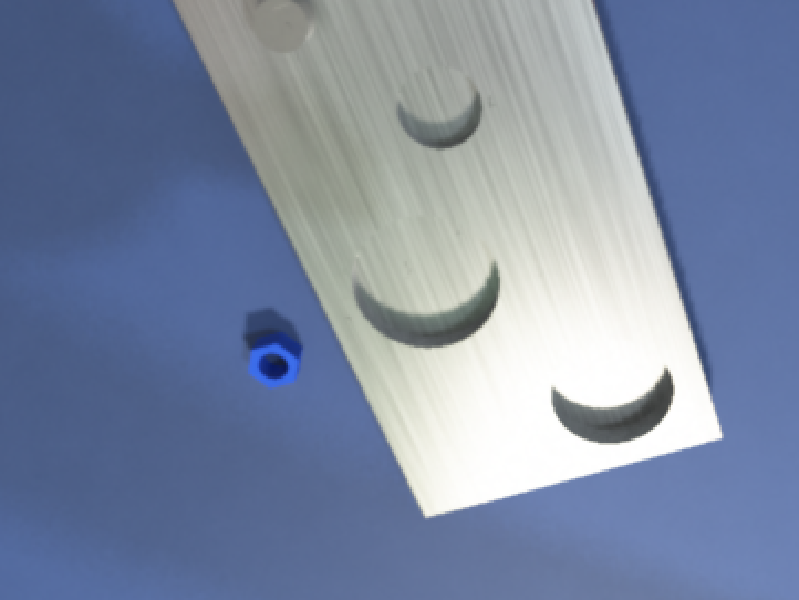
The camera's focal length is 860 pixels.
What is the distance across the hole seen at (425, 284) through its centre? around 3.8 cm
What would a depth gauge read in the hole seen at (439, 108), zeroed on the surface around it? around 0.4 cm
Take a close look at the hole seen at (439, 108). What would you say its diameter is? around 2.0 cm
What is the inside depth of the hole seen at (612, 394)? around 0.8 cm
